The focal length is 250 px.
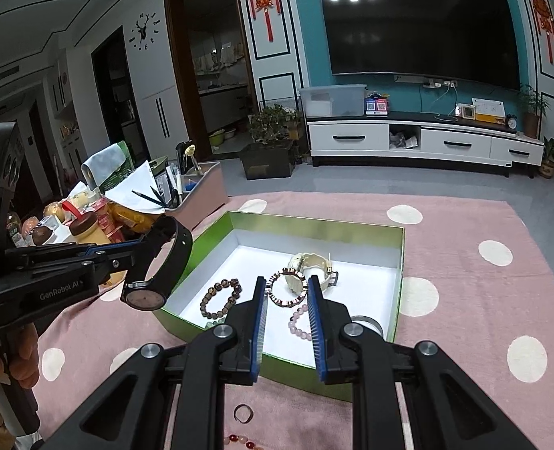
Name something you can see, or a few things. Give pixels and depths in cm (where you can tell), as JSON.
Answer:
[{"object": "ring", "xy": [243, 414]}, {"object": "black watch", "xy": [160, 269]}, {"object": "pink cloth", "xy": [472, 321], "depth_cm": 21.5}, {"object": "metal-link bracelet", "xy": [287, 289]}]

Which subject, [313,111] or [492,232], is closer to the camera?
[492,232]

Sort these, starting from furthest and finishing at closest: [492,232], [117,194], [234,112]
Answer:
[234,112], [117,194], [492,232]

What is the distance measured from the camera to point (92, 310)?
34.1cm

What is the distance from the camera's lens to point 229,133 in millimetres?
3416

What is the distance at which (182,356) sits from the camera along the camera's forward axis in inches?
2.68

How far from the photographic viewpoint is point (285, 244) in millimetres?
387

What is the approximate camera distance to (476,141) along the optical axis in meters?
1.280

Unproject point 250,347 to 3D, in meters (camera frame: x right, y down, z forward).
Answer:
(-0.009, 0.039, 0.071)

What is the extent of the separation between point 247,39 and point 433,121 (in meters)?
1.678

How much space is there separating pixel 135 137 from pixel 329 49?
3.503 m

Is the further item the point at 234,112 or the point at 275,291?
the point at 234,112

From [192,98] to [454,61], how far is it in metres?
2.613

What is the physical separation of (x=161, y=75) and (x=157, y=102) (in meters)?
0.344

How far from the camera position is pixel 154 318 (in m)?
0.321

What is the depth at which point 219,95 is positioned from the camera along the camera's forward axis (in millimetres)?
3040

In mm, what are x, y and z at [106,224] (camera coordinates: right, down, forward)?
(-369, 0, 441)

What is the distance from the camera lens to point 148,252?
0.586 ft
